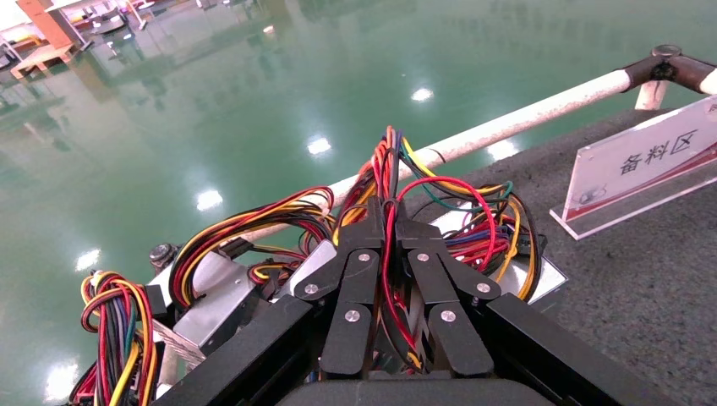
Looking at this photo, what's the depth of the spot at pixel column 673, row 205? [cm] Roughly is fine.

41cm

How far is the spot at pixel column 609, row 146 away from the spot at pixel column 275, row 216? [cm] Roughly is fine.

33cm

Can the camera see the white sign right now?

Yes

